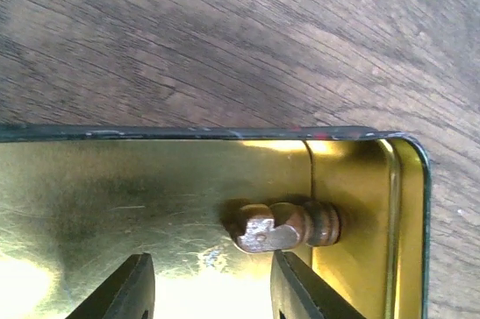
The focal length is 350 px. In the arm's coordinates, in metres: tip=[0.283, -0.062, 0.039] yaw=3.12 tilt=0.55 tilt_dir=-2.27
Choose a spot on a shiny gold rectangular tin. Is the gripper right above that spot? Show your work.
Shiny gold rectangular tin: pixel (39, 210)
Where the gripper would land: (184, 244)
Gap right in the image ≈ -0.046 m
Gap up in the image ≈ 0.016 m
Image right, in the arm's axes = (cos(yaw), sin(yaw)) = (cos(3.12), sin(3.12)) = (-1.000, 0.022)
Image up, in the arm's axes = (-sin(yaw), cos(yaw)) = (-0.022, -1.000)
Move = gap right × image right + gap up × image up = -0.046 × (-1.000, 0.022) + 0.016 × (-0.022, -1.000) = (0.046, -0.017) m
Target = tip + move = (0.283, -0.062) + (0.046, -0.017) = (0.329, -0.079) m
Distance to move = √(0.046² + (-0.017)²) = 0.049 m
Lined up (within 0.02 m)? 0.049 ≥ 0.02, so no
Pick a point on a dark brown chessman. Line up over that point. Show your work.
Dark brown chessman: pixel (282, 224)
Where the gripper would land: (184, 244)
Gap right in the image ≈ 0.032 m
Gap up in the image ≈ 0.008 m
Image right, in the arm's axes = (cos(yaw), sin(yaw)) = (cos(3.12), sin(3.12)) = (-1.000, 0.022)
Image up, in the arm's axes = (-sin(yaw), cos(yaw)) = (-0.022, -1.000)
Move = gap right × image right + gap up × image up = 0.032 × (-1.000, 0.022) + 0.008 × (-0.022, -1.000) = (-0.032, -0.007) m
Target = tip + move = (0.283, -0.062) + (-0.032, -0.007) = (0.251, -0.069) m
Distance to move = √((-0.032)² + (-0.007)²) = 0.033 m
Lined up before moving (within 0.02 m)? 0.033 ≥ 0.02, so no
